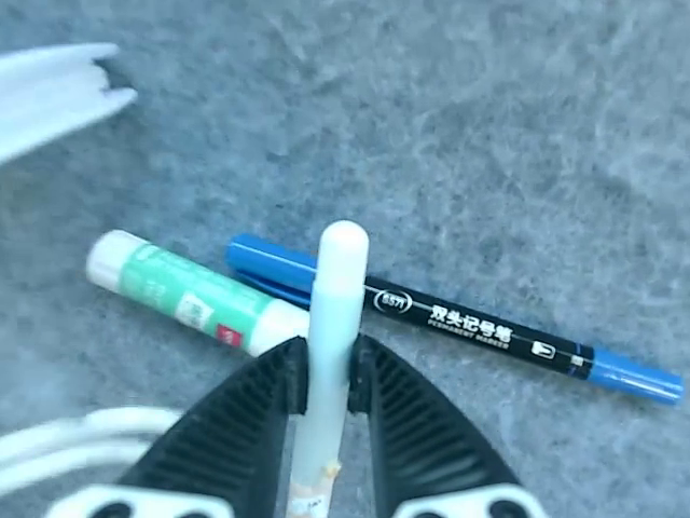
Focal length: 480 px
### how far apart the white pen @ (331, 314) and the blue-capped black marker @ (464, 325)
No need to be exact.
4cm

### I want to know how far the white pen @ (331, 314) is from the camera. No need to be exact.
12cm

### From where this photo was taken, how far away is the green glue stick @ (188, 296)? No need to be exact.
15cm

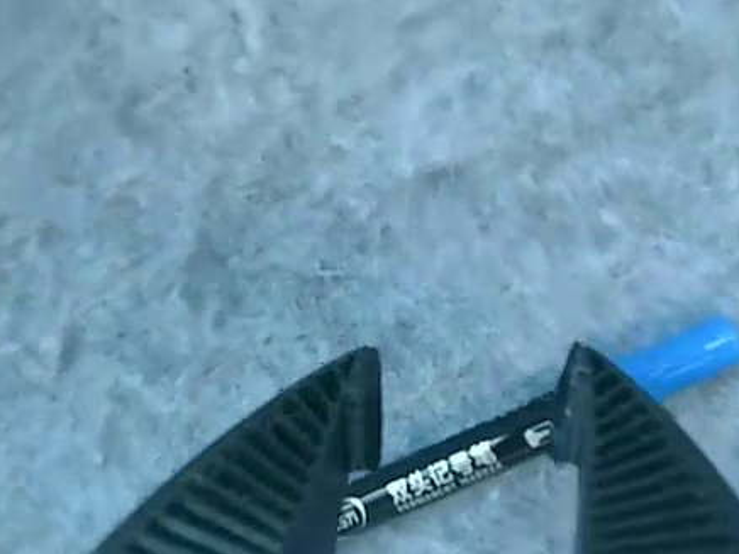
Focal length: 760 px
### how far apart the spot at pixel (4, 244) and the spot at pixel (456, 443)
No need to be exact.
10cm

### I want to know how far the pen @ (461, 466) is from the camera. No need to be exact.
15cm

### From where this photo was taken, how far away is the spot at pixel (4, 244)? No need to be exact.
17cm

